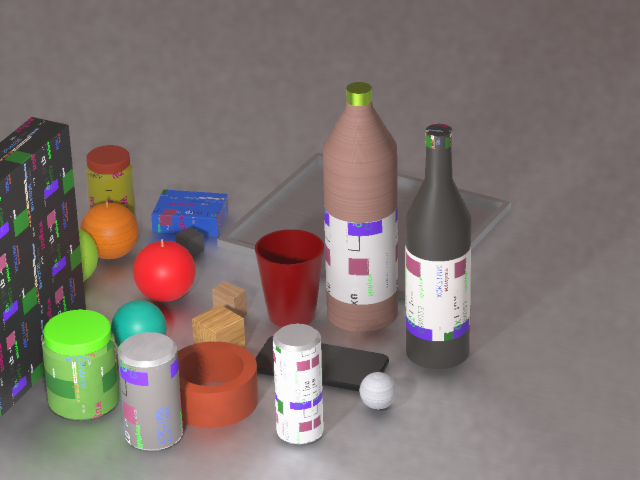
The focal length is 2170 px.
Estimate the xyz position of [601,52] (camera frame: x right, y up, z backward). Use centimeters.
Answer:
(42.5, 28.3, -326.9)

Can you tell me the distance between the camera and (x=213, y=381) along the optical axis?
255.2 centimetres

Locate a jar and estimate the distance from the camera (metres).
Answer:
[80,365], 2.447 metres

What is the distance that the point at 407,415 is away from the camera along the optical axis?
97.90 inches

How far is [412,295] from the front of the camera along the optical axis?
2529 millimetres

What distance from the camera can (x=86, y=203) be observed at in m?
2.918

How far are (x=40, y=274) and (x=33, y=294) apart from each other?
0.025 meters

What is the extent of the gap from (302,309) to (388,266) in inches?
4.73

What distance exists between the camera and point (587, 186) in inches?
115.17

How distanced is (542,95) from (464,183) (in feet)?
0.929

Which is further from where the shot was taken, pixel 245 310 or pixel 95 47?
pixel 95 47

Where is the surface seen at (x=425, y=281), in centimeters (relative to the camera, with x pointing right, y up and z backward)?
(12.2, -4.8, -250.5)

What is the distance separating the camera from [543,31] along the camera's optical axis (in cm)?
333.6

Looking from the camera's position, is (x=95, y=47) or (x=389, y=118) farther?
(x=95, y=47)

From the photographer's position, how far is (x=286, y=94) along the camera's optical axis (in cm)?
317.6

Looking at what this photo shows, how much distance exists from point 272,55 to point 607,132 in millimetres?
546

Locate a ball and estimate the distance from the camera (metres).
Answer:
[378, 390], 2.471 metres

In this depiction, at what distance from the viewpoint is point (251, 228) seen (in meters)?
2.846
